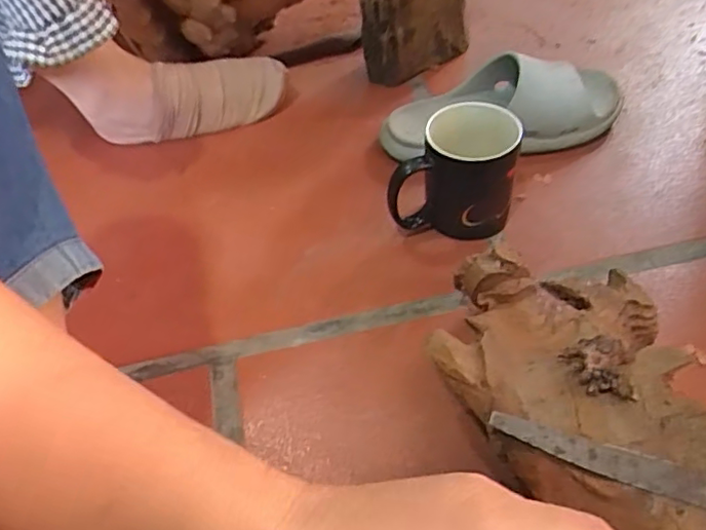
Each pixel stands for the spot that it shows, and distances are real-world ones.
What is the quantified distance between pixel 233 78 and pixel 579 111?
14.85 inches

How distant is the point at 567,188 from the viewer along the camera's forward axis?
23.91 inches

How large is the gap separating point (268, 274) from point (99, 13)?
25.2cm

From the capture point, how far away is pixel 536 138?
622 millimetres

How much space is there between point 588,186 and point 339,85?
12.69 inches

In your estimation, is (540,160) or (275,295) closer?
(275,295)

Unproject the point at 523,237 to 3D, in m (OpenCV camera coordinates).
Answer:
(0.153, -0.024, 0.572)

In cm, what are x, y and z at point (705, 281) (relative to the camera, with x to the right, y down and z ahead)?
(29.2, 1.4, 52.8)

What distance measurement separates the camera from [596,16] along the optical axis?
790 millimetres

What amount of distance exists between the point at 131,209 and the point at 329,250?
0.695 ft

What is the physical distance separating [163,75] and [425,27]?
0.947 feet

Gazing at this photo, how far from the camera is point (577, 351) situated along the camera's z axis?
1.240 ft

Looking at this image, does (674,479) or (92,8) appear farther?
(92,8)

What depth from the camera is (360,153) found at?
0.671 m

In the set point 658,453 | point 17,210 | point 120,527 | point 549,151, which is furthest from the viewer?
point 549,151

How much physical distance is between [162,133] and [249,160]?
3.95 inches

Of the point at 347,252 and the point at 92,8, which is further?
the point at 347,252

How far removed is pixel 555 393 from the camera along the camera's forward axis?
0.380 m

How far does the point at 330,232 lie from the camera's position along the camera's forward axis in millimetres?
605

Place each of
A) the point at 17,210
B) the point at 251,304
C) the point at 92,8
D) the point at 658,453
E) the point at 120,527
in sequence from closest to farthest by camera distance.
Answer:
the point at 120,527 → the point at 17,210 → the point at 658,453 → the point at 92,8 → the point at 251,304

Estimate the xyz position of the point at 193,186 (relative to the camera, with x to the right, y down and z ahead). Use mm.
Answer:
(-167, -82, 668)

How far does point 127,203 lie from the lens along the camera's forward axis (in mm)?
650

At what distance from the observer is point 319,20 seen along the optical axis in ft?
2.873
